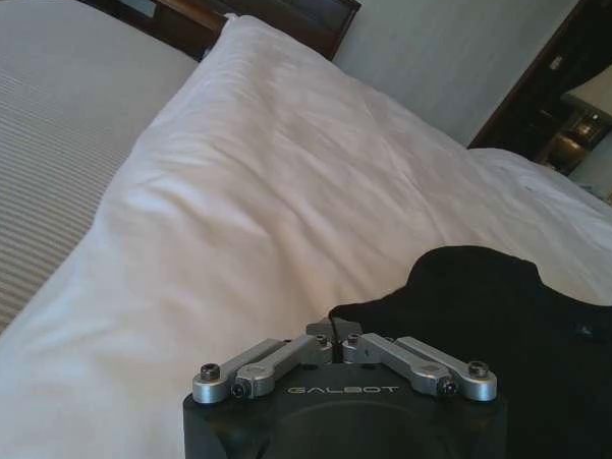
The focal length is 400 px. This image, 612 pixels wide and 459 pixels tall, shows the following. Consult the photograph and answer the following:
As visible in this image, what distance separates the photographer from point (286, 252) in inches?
11.42

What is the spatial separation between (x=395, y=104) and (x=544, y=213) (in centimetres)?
55.2

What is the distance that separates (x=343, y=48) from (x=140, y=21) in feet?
4.877

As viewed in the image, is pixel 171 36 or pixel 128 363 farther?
pixel 171 36

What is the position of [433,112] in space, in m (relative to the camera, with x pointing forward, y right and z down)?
(3.480, 1.103, -1.013)

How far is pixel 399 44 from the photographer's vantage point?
10.420 ft

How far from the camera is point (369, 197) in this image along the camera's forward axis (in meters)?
0.457

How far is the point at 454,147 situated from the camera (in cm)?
125.5

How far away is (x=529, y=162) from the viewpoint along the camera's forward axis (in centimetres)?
163.0

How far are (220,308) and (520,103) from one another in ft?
12.311

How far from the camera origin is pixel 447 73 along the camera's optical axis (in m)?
3.314

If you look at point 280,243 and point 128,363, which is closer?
point 128,363

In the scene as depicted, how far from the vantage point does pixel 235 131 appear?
435 millimetres

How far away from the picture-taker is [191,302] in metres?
0.207

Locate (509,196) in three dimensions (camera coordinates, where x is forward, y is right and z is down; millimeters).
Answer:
(950, 485, -77)

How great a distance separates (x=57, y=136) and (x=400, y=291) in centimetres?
54.1

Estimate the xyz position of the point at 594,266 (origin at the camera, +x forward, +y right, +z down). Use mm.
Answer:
(796, 581, 74)

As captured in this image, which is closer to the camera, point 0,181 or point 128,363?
point 128,363

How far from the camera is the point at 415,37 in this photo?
10.354 ft

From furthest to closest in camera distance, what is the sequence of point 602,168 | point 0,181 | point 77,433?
1. point 602,168
2. point 0,181
3. point 77,433

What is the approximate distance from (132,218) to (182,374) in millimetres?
142

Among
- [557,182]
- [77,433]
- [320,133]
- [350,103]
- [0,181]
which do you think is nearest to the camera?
[77,433]

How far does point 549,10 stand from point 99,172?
3719 mm
